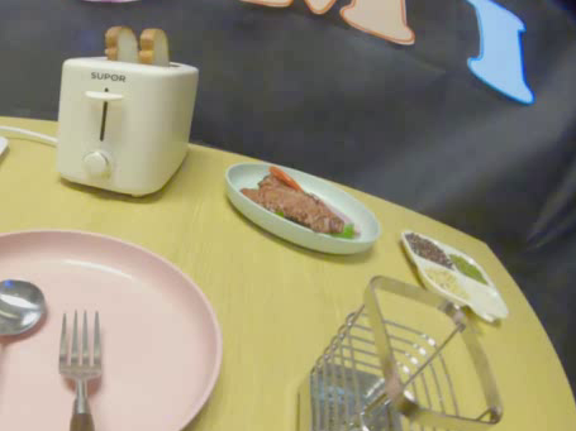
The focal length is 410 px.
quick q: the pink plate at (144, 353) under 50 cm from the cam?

Yes

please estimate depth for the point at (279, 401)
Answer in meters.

Approx. 0.248 m

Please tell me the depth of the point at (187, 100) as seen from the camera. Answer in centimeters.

Approx. 49.6 cm

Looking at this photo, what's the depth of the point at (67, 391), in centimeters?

Approx. 18.3 cm

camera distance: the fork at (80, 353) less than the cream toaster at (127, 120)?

Yes

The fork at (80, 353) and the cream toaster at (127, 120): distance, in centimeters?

Approx. 27.9 cm

